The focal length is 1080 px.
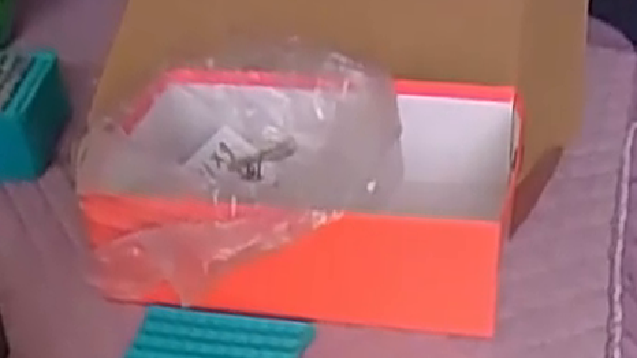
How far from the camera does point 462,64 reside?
1.142 m

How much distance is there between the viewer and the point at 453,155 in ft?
2.812

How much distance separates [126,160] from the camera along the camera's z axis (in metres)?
0.781

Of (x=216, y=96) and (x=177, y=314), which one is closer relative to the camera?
(x=177, y=314)

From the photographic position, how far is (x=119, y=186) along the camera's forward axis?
0.778 metres

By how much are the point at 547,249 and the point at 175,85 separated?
12.98 inches

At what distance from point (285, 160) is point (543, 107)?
37.3 centimetres

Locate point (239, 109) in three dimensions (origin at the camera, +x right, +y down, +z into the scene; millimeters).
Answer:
(-66, -58, 908)

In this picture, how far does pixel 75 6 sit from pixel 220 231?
709mm

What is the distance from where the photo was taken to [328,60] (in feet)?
2.808

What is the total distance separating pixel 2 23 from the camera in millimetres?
1123

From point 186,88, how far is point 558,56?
0.401m

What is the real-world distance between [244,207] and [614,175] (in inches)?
14.42

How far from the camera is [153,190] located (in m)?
0.748

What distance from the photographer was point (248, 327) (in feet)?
2.494

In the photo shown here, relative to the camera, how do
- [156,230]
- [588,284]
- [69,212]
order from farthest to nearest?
1. [69,212]
2. [588,284]
3. [156,230]

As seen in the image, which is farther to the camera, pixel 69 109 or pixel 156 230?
pixel 69 109

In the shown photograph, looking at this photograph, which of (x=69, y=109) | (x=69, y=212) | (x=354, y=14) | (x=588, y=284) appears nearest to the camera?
(x=588, y=284)

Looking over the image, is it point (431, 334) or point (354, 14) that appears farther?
point (354, 14)

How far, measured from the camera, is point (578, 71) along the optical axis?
43.17 inches

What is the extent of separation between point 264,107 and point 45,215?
201 mm

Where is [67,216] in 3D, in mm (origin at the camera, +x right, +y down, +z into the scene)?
(-209, 31, 897)

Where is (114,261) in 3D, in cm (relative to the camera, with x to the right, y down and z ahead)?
(-14.1, 5.7, 74.2)
